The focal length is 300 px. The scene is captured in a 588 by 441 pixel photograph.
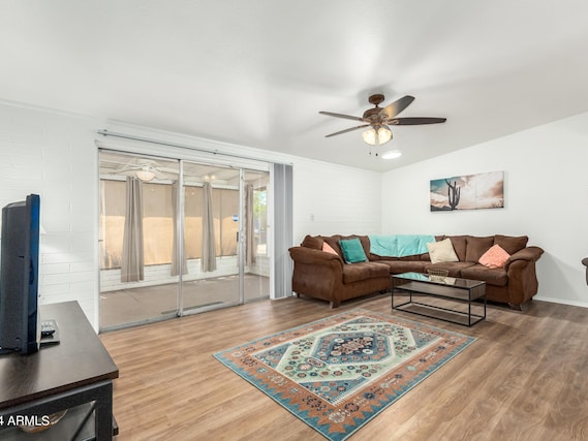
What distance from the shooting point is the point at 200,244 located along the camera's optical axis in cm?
433

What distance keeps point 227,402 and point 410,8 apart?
114 inches

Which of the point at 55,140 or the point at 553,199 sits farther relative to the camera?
the point at 553,199

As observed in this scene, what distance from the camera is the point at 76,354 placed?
44.9 inches

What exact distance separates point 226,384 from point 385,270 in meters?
3.27

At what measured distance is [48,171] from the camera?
121 inches

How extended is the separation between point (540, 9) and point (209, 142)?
3.57 metres

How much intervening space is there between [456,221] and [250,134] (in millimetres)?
3965

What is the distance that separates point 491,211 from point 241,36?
4.78 meters

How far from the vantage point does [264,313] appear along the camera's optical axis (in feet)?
13.1

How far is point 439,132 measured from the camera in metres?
4.47

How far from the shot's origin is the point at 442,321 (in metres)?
3.45

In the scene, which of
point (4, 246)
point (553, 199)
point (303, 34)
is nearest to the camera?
point (4, 246)

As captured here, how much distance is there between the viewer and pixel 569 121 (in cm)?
414

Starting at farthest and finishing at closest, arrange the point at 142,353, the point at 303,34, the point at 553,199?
the point at 553,199 → the point at 142,353 → the point at 303,34

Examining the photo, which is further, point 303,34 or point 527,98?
point 527,98

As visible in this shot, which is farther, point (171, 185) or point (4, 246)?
point (171, 185)

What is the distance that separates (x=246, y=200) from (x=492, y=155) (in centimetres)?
413

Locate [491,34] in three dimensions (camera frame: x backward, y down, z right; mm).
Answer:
(-2317, -1467, 1559)

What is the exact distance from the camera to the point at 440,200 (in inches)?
219

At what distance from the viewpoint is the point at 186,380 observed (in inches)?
90.7

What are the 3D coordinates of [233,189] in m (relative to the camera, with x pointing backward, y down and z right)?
(-4.56, -0.46, -0.91)

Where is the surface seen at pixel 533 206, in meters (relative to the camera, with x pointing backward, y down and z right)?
(-4.49, -0.22, 3.69)
